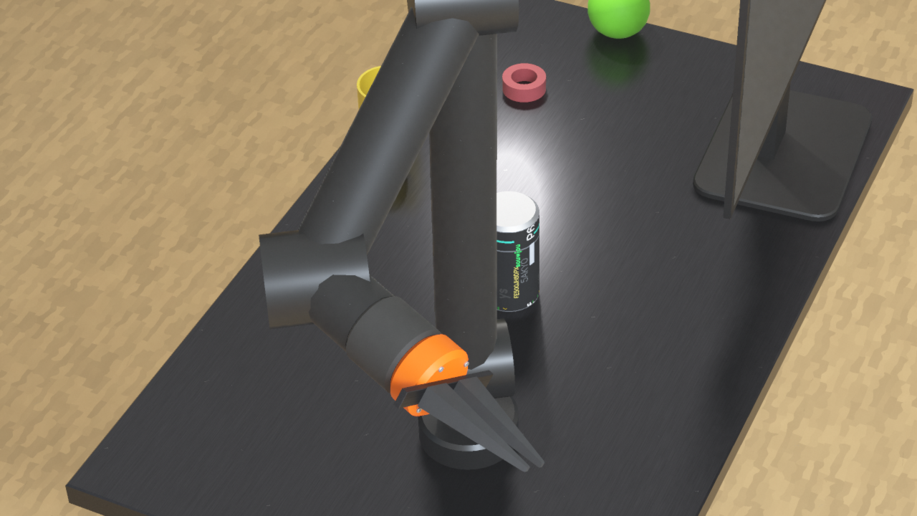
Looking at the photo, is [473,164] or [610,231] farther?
[610,231]

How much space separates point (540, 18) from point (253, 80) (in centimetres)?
118.9

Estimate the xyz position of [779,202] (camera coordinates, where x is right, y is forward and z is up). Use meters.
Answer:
(0.365, 2.359, 0.063)

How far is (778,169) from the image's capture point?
2403mm

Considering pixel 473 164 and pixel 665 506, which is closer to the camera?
pixel 473 164

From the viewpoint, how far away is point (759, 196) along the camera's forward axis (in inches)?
93.20

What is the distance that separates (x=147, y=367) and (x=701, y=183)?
3.753 ft

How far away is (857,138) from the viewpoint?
96.10 inches

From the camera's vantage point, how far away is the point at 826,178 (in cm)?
238.8

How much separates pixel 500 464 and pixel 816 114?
0.668m

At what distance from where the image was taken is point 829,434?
10.047 ft

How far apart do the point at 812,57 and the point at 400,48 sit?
7.194 feet

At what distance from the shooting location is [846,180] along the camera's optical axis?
7.822 feet

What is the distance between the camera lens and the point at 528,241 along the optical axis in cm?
218.7

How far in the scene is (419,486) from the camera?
2.065m

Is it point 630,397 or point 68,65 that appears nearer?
point 630,397

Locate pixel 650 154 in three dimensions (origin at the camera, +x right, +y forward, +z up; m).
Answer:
(0.227, 2.445, 0.122)
